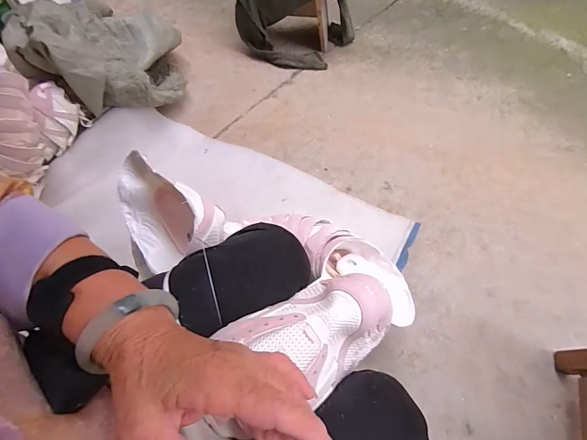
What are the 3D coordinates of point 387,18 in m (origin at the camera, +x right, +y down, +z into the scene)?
(0.405, -0.875, 1.331)

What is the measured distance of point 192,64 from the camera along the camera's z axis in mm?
1169

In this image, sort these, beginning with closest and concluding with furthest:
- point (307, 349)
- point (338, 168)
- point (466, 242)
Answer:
point (307, 349) → point (466, 242) → point (338, 168)

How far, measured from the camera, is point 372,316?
347 millimetres

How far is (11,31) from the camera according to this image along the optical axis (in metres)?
0.851

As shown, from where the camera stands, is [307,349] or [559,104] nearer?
[307,349]

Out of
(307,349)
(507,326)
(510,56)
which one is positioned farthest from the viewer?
(510,56)

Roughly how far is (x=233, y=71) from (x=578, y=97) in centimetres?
122.0

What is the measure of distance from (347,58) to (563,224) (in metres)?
0.909

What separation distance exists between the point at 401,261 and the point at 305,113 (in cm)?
57.1

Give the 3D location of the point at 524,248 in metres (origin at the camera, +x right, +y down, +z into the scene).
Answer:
(0.608, 0.074, 0.835)

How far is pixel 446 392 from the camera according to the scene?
2.271 feet

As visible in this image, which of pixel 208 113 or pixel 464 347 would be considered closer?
pixel 464 347

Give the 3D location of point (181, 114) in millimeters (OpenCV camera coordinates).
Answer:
(-376, -357, 1076)

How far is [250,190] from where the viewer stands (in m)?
0.931

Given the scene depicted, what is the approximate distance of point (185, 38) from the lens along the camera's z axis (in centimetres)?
126.3

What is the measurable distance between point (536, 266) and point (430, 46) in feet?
3.093

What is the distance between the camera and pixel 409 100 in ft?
3.547

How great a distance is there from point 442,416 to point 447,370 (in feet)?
0.289

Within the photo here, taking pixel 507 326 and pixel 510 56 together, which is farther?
pixel 510 56

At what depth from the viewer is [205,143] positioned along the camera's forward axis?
3.321 feet

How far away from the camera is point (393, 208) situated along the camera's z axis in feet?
2.948

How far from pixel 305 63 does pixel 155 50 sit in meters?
0.511
